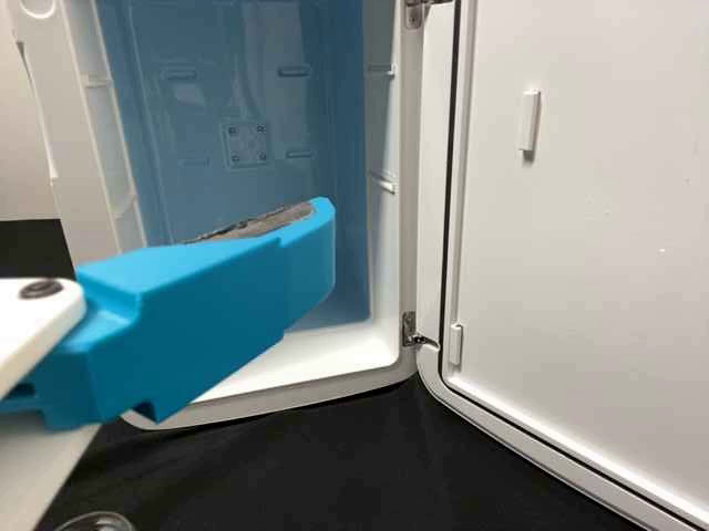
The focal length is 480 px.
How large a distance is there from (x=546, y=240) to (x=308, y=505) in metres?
0.238

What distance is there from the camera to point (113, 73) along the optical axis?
16.80 inches

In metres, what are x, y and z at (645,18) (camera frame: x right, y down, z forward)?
(0.138, -0.117, 0.228)

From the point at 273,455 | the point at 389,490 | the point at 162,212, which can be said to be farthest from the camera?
the point at 162,212

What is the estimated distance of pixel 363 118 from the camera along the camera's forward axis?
429mm

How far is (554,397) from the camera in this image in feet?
1.069

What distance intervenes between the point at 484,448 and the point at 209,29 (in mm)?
465

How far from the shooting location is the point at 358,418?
0.410 metres

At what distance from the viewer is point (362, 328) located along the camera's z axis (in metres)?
0.491

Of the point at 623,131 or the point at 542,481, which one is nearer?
the point at 623,131

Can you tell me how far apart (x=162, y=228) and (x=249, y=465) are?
11.82 inches

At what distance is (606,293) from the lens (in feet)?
0.915

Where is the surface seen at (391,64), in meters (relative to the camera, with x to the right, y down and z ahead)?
(0.030, -0.146, 0.350)

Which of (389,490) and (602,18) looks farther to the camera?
(389,490)

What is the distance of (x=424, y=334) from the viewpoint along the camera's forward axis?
0.405 meters

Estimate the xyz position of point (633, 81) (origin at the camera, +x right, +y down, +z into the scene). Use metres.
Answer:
(0.139, -0.091, 0.239)

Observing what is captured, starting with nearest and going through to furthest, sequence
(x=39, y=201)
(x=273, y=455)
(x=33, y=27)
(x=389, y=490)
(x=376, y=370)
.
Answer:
(x=33, y=27)
(x=389, y=490)
(x=273, y=455)
(x=376, y=370)
(x=39, y=201)

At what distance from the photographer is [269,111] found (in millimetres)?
530

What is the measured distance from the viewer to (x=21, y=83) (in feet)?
3.262

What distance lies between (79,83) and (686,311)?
14.48 inches

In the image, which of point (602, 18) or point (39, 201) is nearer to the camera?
point (602, 18)

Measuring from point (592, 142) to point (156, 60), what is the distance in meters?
0.420
